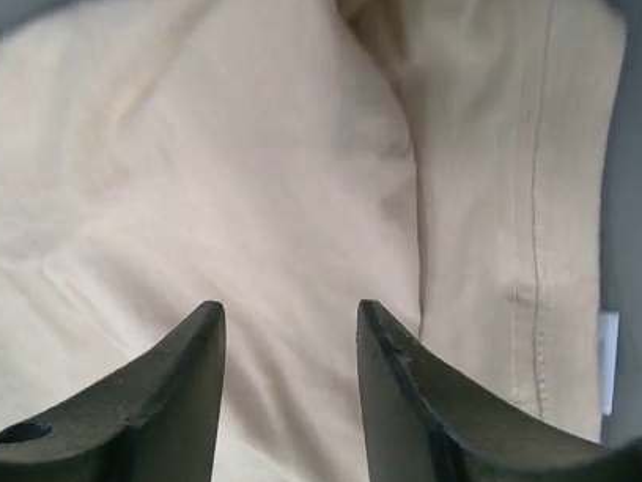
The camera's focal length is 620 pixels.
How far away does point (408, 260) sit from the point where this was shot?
Its depth is about 7.7 in.
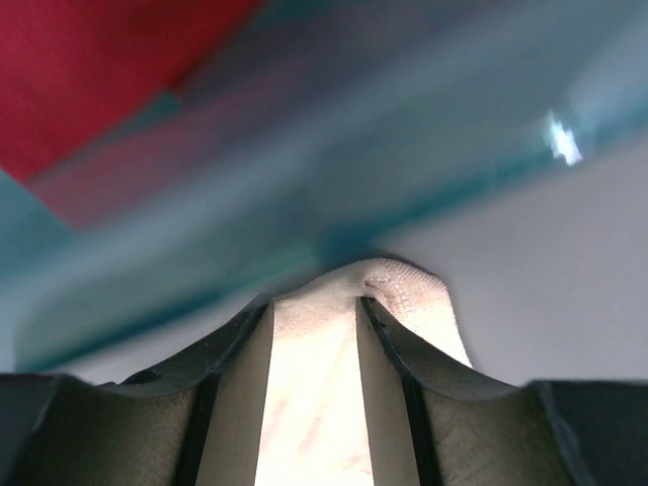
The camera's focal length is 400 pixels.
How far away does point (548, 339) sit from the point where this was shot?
Its depth is about 6.1 in.
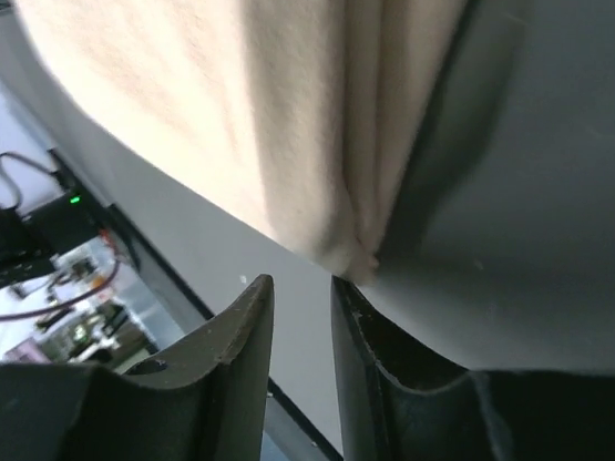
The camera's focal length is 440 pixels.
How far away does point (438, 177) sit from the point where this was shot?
Its depth is about 4.0 in.
